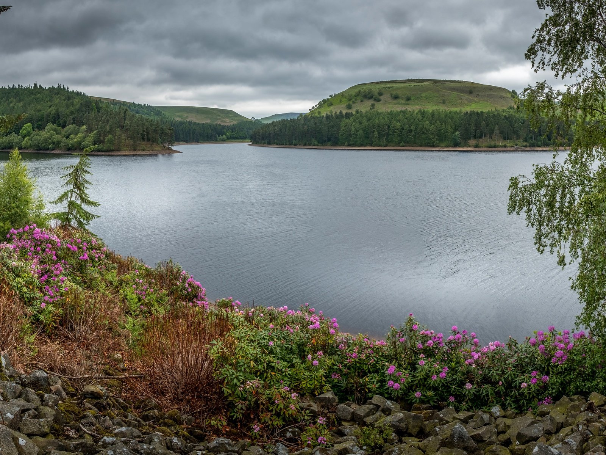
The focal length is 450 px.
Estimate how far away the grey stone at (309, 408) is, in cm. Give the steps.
Endpoints: (299, 402), (320, 412)
Real size ≈ 41.8 cm
Apparent size = √((320 − 299)² + (412 − 402)²) = 23 px
Depth = focal length × real size ÷ apparent size = 450 × 41.8 ÷ 23 = 817.8 cm
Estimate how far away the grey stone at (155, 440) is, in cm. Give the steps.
Endpoints: (142, 441), (165, 445)
Real size ≈ 30.6 cm
Apparent size = √((165 − 142)² + (445 − 441)²) = 23 px
Depth = focal length × real size ÷ apparent size = 450 × 30.6 ÷ 23 = 598.7 cm
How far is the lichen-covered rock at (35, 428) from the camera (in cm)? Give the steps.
Endpoints: (18, 425), (51, 426)
Real size ≈ 36.3 cm
Apparent size = √((51 − 18)² + (426 − 425)²) = 33 px
Depth = focal length × real size ÷ apparent size = 450 × 36.3 ÷ 33 = 495.0 cm
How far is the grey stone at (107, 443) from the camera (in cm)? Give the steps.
Endpoints: (97, 446), (116, 438)
Real size ≈ 25.4 cm
Apparent size = √((116 − 97)² + (446 − 438)²) = 21 px
Depth = focal length × real size ÷ apparent size = 450 × 25.4 ÷ 21 = 544.3 cm
